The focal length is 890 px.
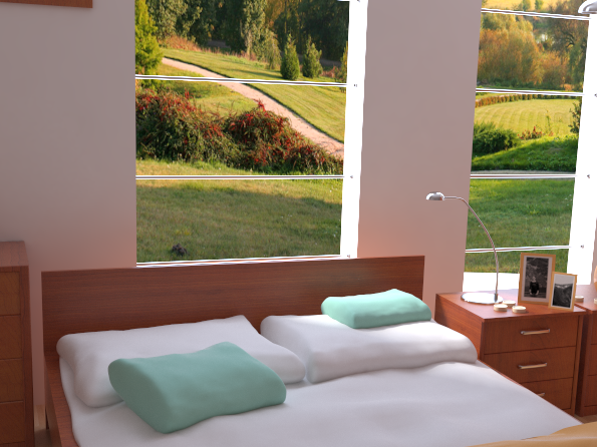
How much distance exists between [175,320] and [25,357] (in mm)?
532

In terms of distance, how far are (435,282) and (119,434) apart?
72.6 inches

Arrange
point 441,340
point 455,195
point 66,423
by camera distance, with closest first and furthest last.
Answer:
point 66,423 → point 441,340 → point 455,195

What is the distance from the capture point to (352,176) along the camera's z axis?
3.70 metres

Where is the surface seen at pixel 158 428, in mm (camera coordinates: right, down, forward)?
(-366, 538, 2355)

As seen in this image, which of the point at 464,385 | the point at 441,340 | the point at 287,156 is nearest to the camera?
the point at 464,385

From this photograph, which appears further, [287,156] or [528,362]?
[287,156]

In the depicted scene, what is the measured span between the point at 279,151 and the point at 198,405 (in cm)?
342

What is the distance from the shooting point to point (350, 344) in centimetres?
288

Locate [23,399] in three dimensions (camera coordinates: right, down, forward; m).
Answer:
(-0.88, 0.57, 2.94)

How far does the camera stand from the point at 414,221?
3.74 metres

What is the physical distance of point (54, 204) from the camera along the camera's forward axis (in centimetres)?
327

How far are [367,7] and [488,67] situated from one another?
243 cm

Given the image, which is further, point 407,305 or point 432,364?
point 407,305

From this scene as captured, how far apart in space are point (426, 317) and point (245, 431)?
101 cm

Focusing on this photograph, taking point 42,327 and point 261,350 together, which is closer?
point 261,350

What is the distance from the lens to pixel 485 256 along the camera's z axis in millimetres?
5949

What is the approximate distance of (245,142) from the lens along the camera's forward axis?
5605mm

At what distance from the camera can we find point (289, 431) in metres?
2.35

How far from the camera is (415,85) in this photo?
363 cm

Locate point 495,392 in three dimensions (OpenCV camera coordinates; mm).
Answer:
(604, 520, 2685)

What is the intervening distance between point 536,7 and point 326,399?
12.7 ft

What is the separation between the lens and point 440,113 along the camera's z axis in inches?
145
